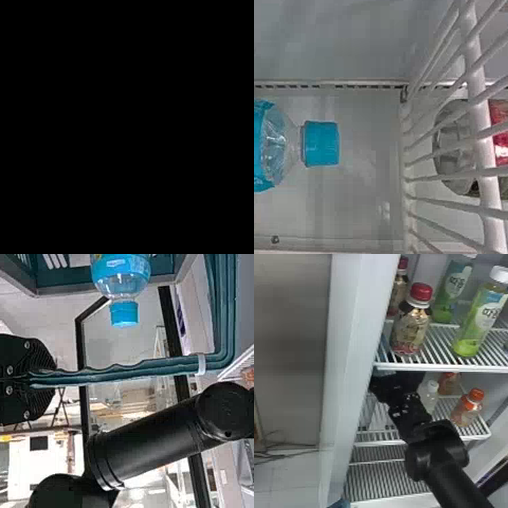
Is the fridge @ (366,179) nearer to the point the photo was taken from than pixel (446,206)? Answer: No.
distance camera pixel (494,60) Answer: 0.268m.
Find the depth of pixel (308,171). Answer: 0.305m.
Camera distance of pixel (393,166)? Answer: 0.319m.
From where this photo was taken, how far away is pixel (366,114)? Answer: 0.321m.
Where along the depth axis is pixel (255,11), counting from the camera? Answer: 0.164m.
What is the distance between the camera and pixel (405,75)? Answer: 0.280m.
